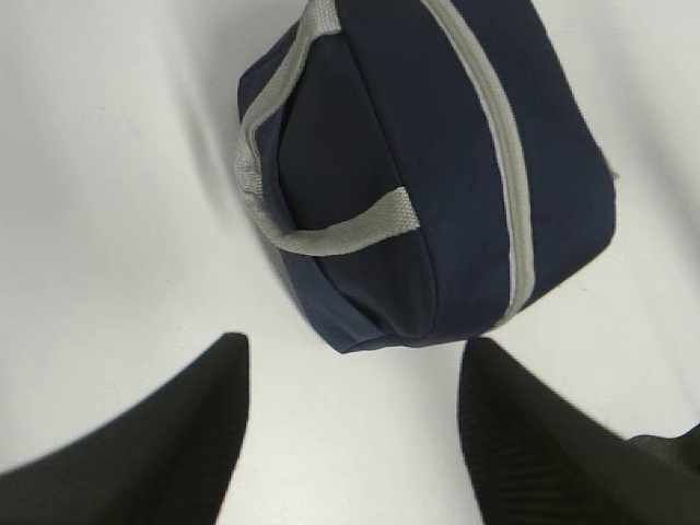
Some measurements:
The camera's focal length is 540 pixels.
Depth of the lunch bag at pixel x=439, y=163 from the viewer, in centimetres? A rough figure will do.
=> 25 centimetres
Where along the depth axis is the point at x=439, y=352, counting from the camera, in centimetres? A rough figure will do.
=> 46 centimetres
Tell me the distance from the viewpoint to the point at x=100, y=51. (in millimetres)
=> 420 millimetres
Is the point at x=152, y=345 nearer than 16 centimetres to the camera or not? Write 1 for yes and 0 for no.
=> 0
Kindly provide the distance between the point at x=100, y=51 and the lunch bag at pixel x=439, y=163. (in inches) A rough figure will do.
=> 12 inches
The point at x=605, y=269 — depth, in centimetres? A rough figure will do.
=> 52 centimetres
